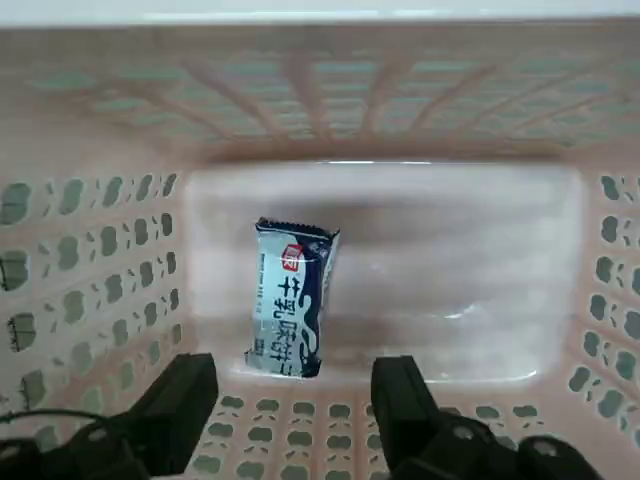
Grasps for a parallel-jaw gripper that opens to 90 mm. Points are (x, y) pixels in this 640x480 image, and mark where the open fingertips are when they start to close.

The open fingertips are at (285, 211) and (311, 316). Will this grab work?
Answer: No

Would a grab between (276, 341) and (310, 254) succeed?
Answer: No

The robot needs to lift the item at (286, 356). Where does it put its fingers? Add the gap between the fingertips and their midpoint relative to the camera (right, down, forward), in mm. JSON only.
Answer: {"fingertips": [[241, 289], [345, 301]], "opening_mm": 64, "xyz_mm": [-18, 31, 236]}

